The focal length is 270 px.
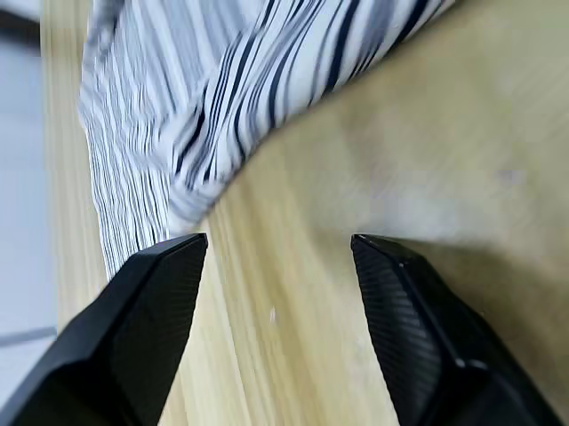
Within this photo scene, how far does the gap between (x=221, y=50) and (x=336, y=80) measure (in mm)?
80

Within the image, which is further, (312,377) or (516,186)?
(312,377)

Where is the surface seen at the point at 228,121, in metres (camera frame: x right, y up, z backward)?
(-0.030, 0.055, -0.138)

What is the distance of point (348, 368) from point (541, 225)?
3.04 inches

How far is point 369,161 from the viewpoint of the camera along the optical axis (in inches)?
3.73

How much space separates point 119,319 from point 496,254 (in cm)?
9.1

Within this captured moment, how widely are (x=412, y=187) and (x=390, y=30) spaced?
0.158ft

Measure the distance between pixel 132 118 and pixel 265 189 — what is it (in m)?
0.199

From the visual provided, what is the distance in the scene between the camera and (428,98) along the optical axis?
0.265 ft

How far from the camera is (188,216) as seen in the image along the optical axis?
18.0cm

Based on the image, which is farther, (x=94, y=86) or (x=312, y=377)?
(x=94, y=86)

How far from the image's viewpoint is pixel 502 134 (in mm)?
69

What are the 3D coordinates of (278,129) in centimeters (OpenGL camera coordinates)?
(-0.4, 4.6, -12.4)

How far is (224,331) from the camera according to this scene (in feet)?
0.546

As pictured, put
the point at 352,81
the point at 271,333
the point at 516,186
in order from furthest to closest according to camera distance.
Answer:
1. the point at 271,333
2. the point at 352,81
3. the point at 516,186

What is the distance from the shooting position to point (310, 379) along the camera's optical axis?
11.8 centimetres

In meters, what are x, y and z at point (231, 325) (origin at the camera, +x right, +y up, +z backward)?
(-0.033, -0.058, -0.161)

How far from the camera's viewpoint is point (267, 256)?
13.7 centimetres

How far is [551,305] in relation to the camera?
0.208 ft

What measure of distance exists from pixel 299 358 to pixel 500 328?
80 mm

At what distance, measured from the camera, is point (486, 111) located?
0.072m

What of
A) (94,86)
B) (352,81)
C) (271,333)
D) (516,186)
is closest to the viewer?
(516,186)
